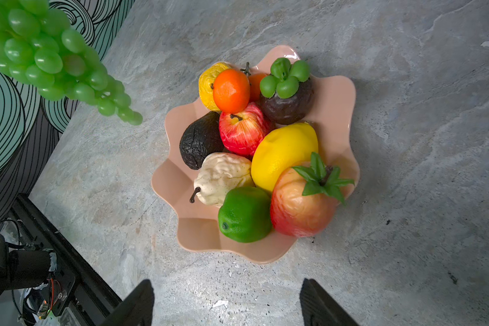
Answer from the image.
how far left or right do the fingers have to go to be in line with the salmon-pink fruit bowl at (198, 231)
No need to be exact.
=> Best guess: 3cm left.
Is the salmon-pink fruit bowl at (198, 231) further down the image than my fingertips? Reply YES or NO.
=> NO.
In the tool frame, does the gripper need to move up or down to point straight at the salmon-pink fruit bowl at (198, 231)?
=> It's down in the gripper's frame.
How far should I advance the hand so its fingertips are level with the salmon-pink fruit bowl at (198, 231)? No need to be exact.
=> About 12cm along the axis.
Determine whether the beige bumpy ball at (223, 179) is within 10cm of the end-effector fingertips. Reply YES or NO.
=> NO
